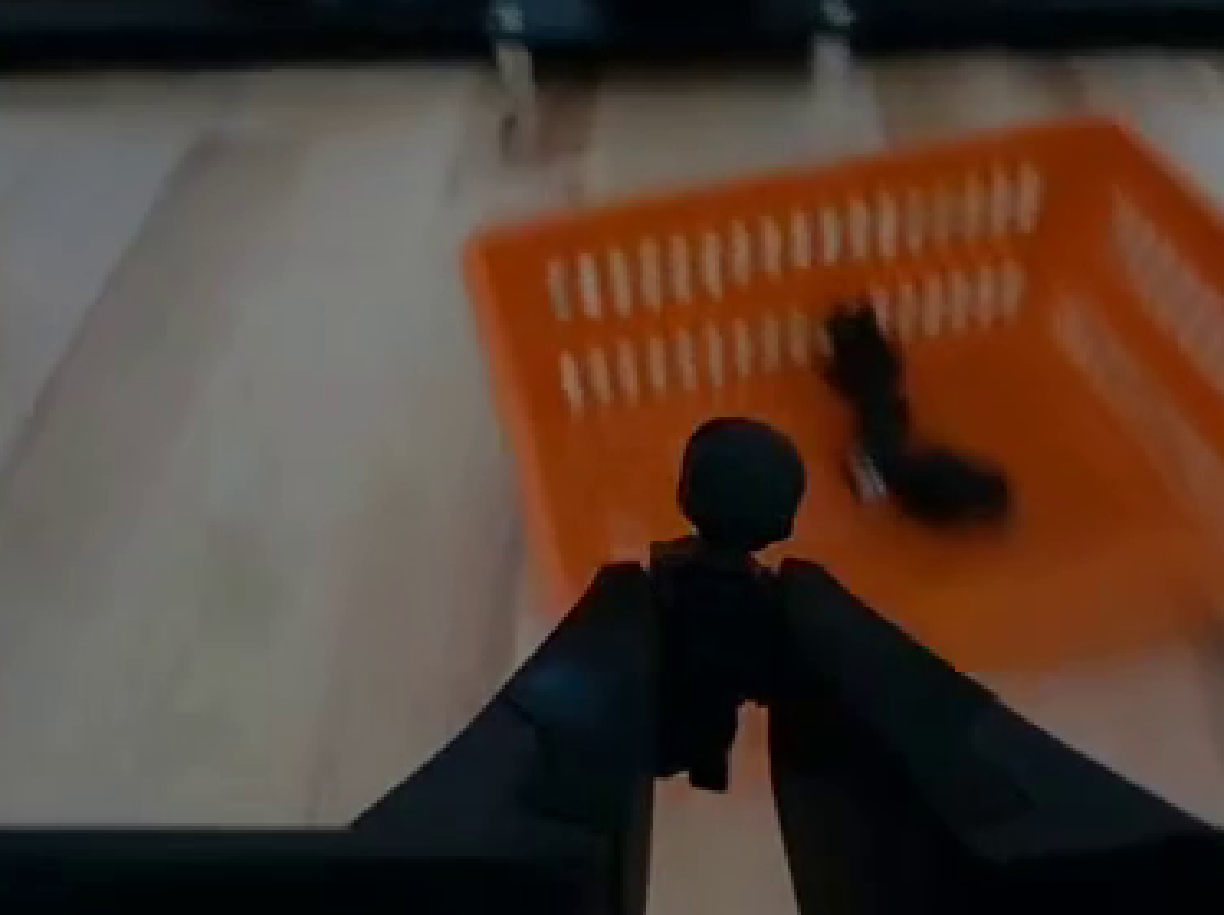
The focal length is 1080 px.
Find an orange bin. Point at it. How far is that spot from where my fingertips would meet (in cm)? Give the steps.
Where the fingertips would meet: at (703, 611), depth ≈ 10.9 cm
Orange bin: at (979, 395), depth ≈ 25.7 cm
Forward = object depth - fingertip depth = 25.7 - 10.9 = 14.8 cm
Right of the fingertips ≈ 8.1 cm
Down from the fingertips ≈ -2.7 cm
Distance = sqrt(forward^2 + right^2 + down^2) = sqrt(14.8^2 + 8.1^2 + (-2.7)^2) = 17.1 cm
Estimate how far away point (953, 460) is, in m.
0.232
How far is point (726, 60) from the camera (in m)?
0.372
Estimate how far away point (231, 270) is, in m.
0.313
